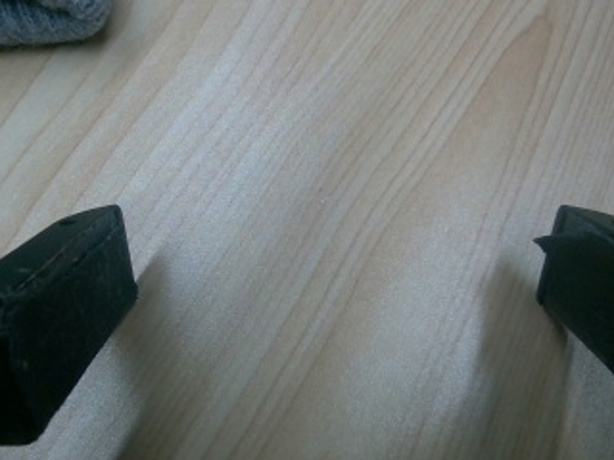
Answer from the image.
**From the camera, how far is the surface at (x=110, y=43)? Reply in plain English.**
5 in.

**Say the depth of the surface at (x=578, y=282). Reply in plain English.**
It's roughly 3 in from the lens.

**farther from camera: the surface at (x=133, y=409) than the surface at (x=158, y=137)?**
No.

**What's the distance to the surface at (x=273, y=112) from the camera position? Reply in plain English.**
Depth: 4 in.

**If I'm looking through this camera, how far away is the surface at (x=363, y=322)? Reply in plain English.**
Maybe 4 in.

